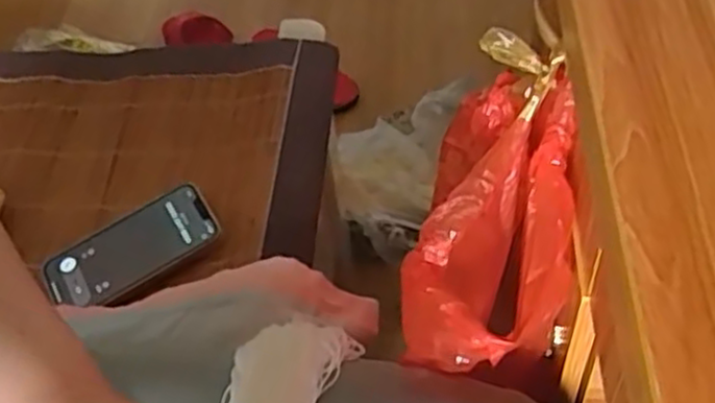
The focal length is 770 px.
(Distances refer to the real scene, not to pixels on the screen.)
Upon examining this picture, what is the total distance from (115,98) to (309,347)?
1.421 feet

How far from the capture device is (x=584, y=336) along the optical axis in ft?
1.42

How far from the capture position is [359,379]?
0.44 m

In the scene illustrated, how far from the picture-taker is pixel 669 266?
203mm

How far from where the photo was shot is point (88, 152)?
73.4cm

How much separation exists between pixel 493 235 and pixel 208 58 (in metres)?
0.45

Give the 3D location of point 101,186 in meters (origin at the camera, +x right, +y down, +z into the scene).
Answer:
(-0.240, -0.014, 0.719)

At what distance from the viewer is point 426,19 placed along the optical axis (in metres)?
1.77

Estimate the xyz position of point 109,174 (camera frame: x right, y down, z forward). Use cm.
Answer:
(-23.3, -2.5, 72.2)

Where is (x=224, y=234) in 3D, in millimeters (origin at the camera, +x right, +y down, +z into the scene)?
(-112, 28, 643)

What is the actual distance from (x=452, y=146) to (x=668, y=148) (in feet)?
1.32

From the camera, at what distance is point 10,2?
1.81 metres

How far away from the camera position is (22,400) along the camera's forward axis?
10.17 inches

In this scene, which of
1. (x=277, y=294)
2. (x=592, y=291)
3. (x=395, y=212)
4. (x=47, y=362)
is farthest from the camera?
(x=395, y=212)

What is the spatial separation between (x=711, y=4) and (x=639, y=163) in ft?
0.26

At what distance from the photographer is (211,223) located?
647 mm

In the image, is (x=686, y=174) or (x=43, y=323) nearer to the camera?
(x=686, y=174)

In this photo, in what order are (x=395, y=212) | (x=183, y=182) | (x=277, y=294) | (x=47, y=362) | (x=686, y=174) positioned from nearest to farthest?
1. (x=686, y=174)
2. (x=47, y=362)
3. (x=277, y=294)
4. (x=183, y=182)
5. (x=395, y=212)

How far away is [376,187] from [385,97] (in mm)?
771

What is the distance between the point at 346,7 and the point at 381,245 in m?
0.95

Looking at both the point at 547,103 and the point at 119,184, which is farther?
the point at 119,184

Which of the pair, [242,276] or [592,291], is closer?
[592,291]

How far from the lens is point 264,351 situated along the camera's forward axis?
43.1 centimetres
